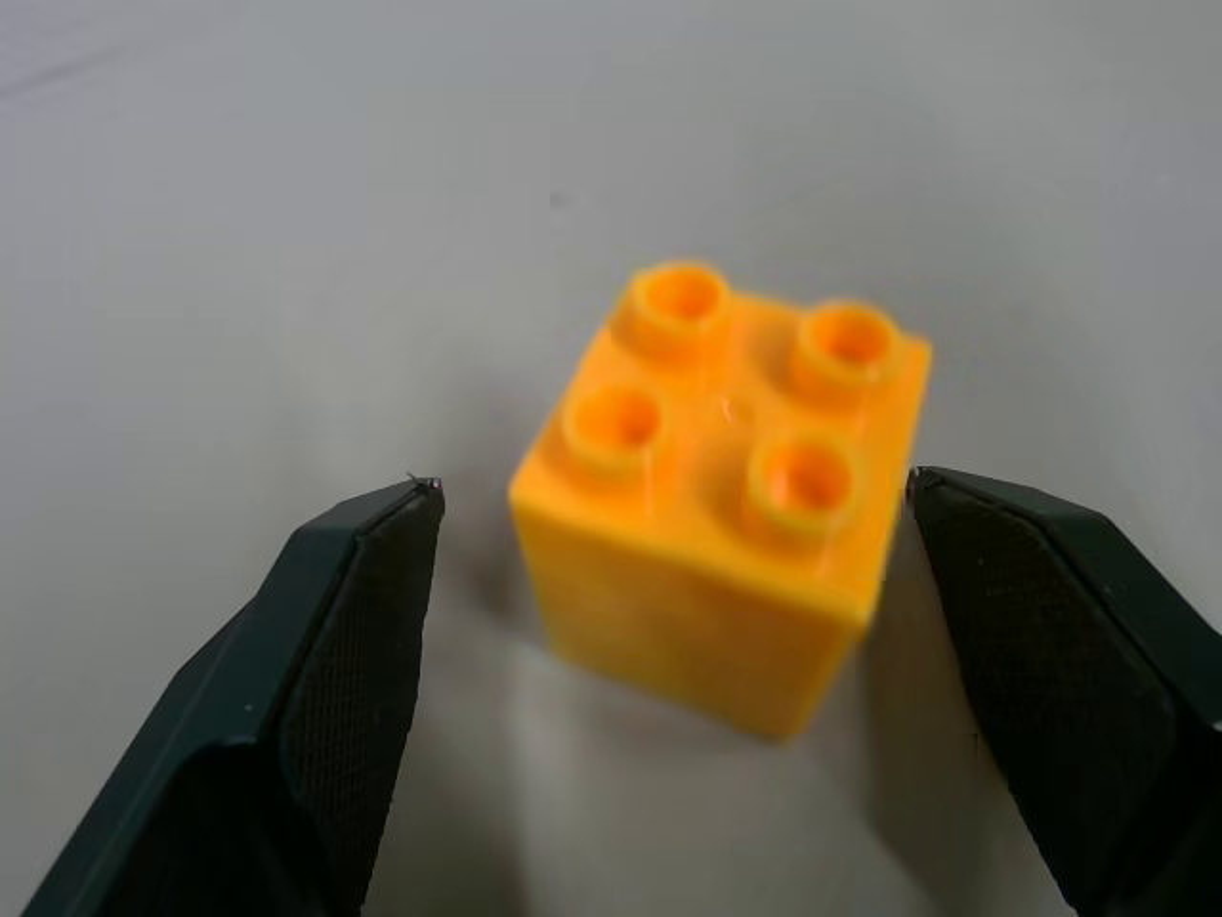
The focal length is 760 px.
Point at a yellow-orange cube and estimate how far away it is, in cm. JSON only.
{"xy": [726, 497], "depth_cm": 6.8}
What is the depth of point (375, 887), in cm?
8.0
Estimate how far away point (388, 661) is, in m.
0.076
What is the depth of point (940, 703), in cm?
8.8
